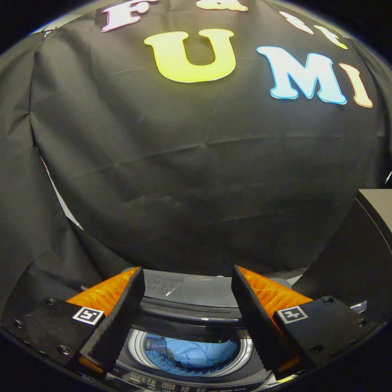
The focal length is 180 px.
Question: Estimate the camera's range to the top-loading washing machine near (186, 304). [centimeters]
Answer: 27.2

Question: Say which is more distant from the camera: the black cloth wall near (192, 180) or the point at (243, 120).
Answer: black cloth wall near (192, 180)

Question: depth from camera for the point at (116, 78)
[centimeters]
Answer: 43.5

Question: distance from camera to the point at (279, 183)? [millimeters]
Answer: 685

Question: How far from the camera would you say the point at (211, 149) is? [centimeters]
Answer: 62.6

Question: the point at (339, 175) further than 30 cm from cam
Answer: yes

